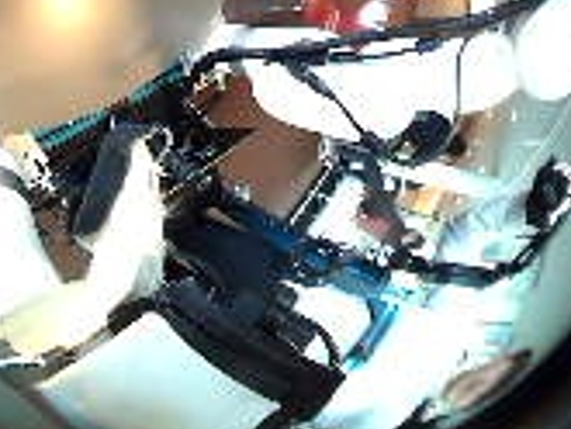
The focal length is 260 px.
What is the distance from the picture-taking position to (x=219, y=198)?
862 millimetres

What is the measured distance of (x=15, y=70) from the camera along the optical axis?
18.6 cm

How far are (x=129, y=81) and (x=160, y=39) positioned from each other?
84 millimetres

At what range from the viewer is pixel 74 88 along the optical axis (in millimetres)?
259

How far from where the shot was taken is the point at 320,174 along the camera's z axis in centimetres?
378.5

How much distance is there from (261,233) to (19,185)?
646mm

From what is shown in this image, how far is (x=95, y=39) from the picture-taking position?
9.22 inches

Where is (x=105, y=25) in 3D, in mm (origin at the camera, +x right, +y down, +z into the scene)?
(-238, -213, 231)

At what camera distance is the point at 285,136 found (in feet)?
7.988

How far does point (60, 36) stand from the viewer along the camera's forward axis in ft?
0.649

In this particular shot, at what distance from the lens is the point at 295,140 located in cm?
263.9

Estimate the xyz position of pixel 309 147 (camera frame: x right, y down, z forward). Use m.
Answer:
(0.271, -0.719, 3.036)

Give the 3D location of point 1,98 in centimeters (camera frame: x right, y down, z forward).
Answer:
(-33.5, -7.2, 19.6)

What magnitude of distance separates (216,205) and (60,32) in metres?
0.695

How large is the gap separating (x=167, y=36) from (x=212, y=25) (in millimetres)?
104

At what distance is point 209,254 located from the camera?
0.797 m

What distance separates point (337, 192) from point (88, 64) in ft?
11.603
